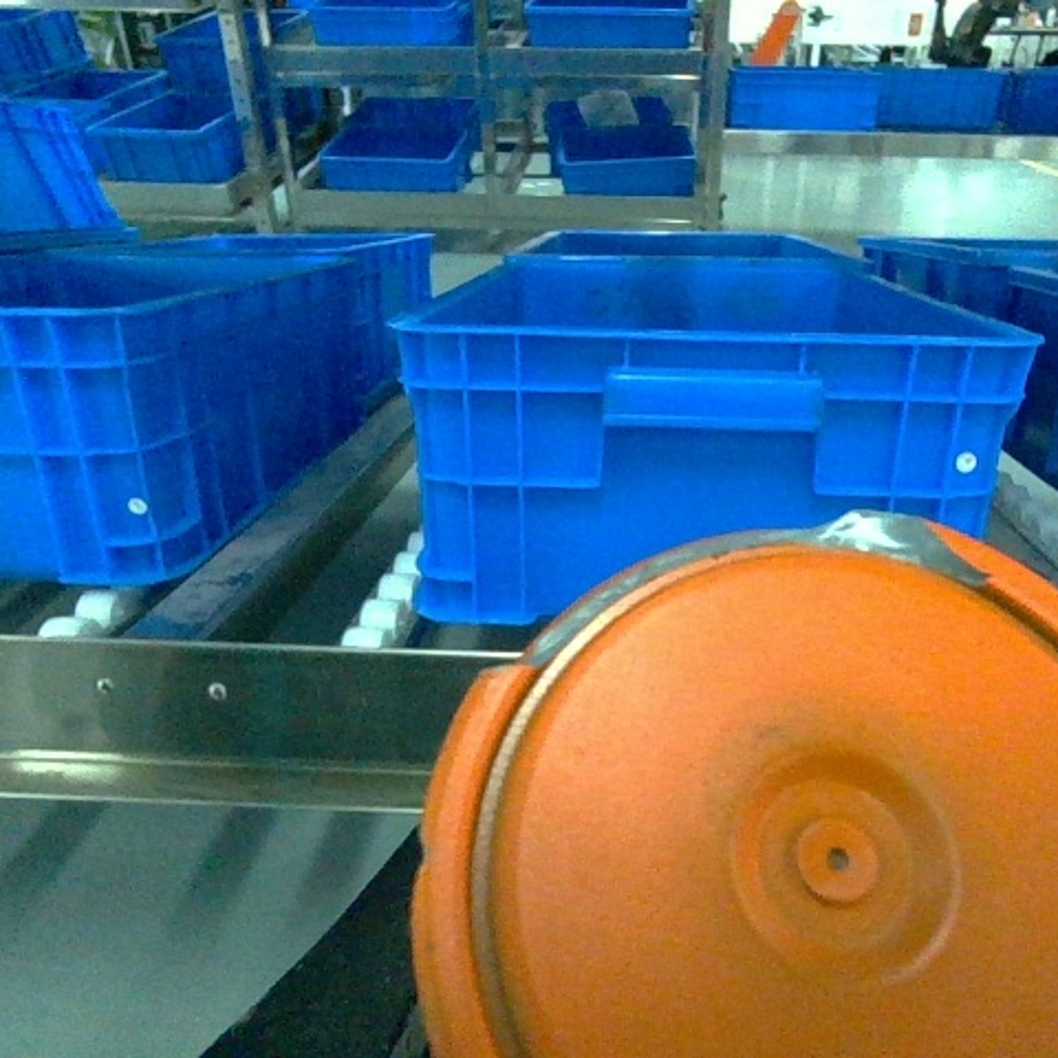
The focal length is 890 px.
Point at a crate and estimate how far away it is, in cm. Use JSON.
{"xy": [618, 408], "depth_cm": 42.3}
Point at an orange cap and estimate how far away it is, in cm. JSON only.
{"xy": [827, 792], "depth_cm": 7.7}
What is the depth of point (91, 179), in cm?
118.8
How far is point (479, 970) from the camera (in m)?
0.07
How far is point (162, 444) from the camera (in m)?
0.51
